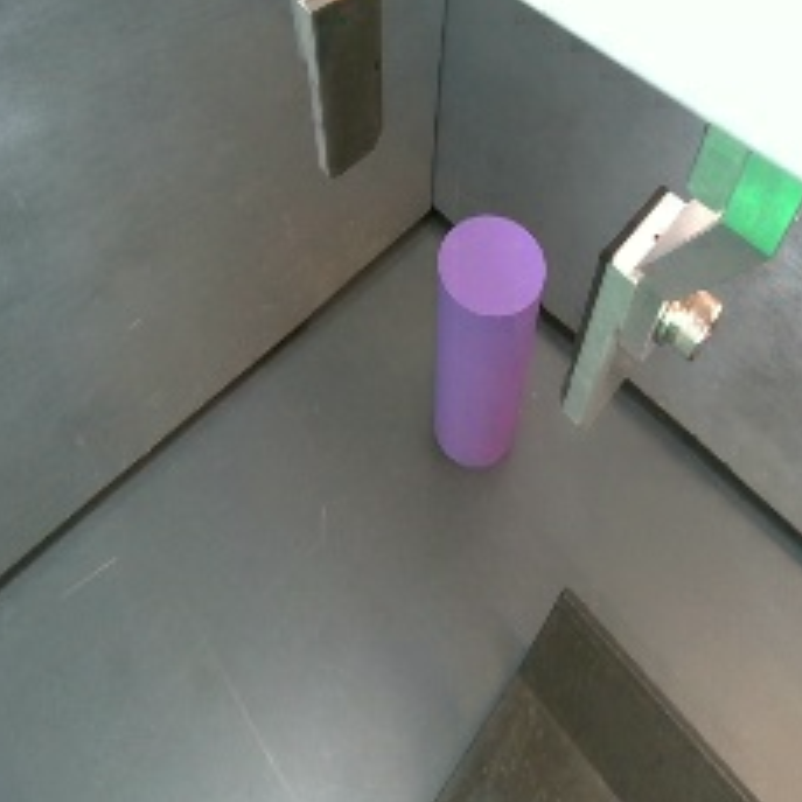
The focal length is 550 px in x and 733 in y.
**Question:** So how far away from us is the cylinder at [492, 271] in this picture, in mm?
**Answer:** 253 mm

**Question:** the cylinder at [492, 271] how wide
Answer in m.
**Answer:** 0.045 m

